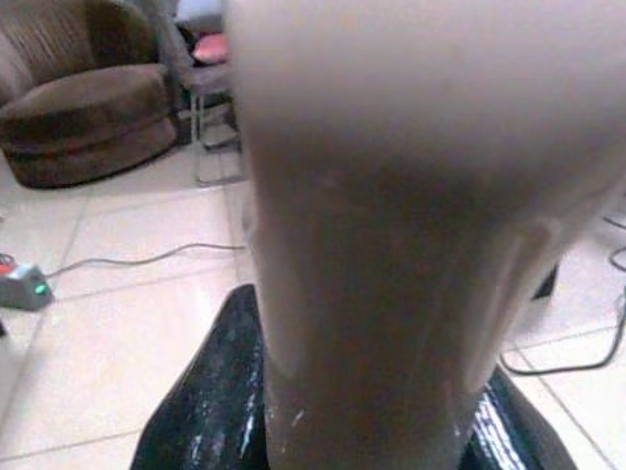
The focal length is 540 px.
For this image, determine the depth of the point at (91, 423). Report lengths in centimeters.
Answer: 96.7
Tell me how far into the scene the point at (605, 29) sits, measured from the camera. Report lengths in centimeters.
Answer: 5.6
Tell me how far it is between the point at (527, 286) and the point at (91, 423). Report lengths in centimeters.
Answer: 106.0
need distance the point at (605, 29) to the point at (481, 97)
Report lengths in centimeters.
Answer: 1.5
